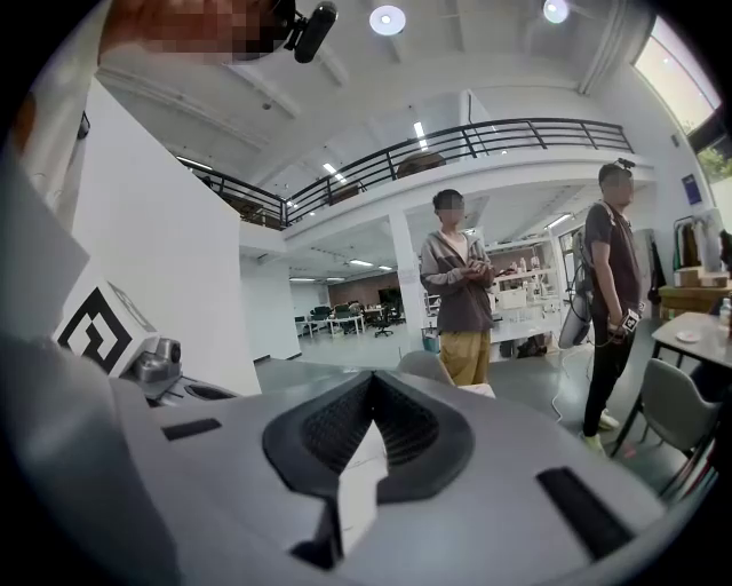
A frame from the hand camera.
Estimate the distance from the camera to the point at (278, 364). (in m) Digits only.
3.37

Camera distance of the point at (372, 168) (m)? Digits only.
2.84

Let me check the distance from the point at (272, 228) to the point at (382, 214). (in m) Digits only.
2.50

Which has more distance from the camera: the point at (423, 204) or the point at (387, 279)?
point at (387, 279)

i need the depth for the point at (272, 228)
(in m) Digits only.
3.37

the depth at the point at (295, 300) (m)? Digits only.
5.06

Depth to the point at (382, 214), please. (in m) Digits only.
2.45

